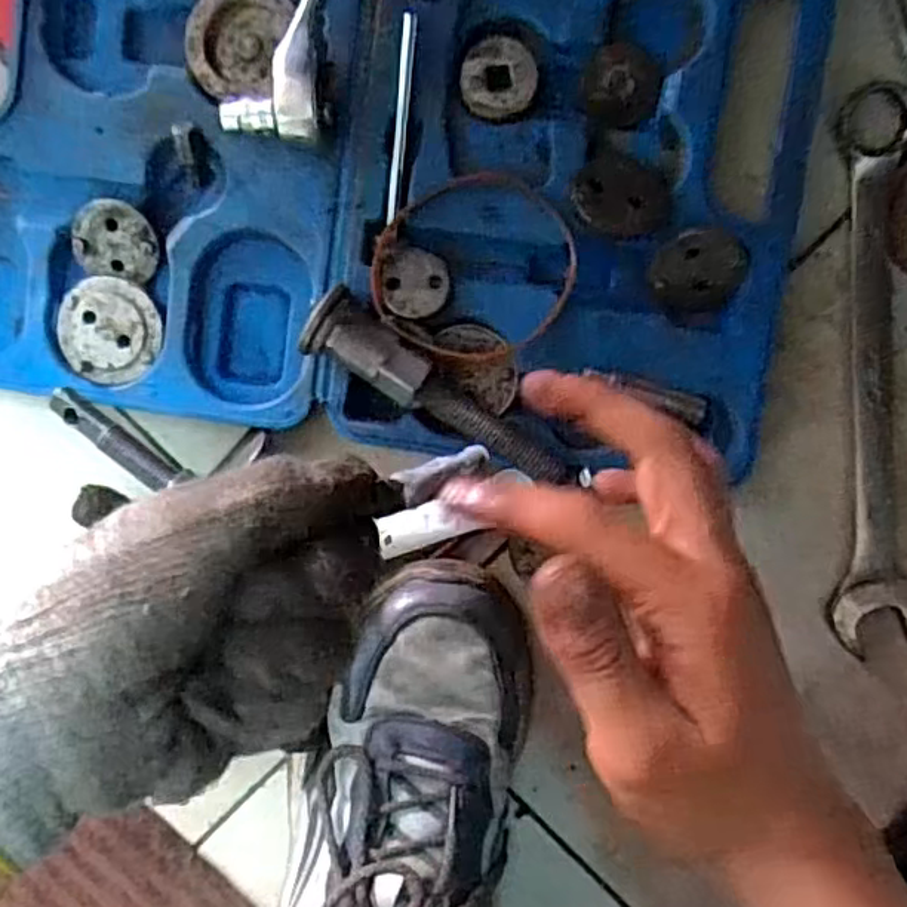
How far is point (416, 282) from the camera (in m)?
0.37
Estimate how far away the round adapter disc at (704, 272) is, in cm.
36.7
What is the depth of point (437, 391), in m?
0.35
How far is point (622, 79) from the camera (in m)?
0.37
